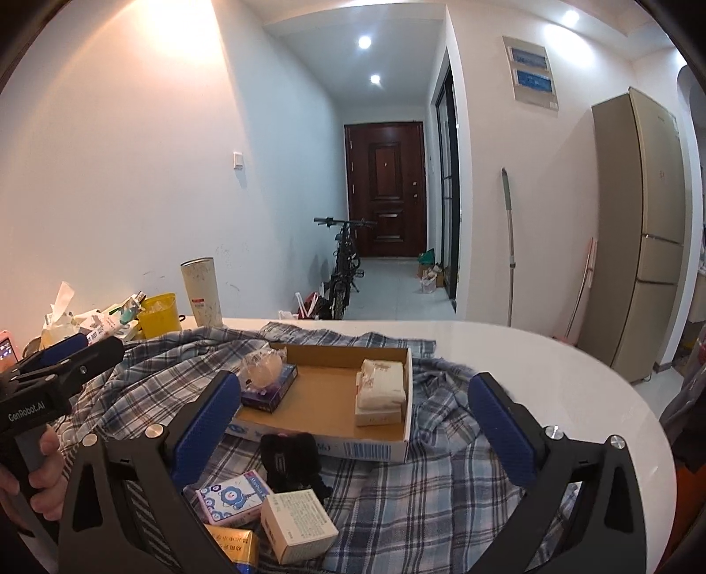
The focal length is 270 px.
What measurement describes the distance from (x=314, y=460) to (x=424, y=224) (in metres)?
4.170

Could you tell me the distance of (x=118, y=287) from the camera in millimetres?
647

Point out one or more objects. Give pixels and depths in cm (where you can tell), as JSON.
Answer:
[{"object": "white tabletop", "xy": [552, 367], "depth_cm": 37.9}, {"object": "white carton", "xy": [298, 526], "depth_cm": 14.4}, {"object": "yellow box", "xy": [234, 548]}, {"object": "clear-wrapped round packet", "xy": [260, 367]}, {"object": "shallow cardboard tray", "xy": [327, 398], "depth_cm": 36.7}, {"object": "tall tumbler", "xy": [202, 294], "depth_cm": 54.8}]

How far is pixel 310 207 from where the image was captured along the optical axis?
2.491 metres

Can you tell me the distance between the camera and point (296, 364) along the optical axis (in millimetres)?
450

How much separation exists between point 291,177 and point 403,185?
2375mm

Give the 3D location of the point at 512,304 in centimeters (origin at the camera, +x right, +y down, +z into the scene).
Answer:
(99.7, 6.0, 147.2)

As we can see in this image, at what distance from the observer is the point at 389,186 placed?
392.5 cm

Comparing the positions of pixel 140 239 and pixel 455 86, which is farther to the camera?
pixel 455 86

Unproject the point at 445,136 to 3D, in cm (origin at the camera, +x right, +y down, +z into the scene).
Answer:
(98.6, -167.0, 237.9)

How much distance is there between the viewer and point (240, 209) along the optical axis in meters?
1.370

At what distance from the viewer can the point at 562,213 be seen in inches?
48.55

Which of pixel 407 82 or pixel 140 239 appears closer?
pixel 140 239

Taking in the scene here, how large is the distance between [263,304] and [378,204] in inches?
115.83

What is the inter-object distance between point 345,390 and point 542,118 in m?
1.796

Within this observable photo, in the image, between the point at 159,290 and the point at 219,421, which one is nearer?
the point at 219,421

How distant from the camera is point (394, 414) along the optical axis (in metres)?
0.300

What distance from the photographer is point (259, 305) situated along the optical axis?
64.76 inches
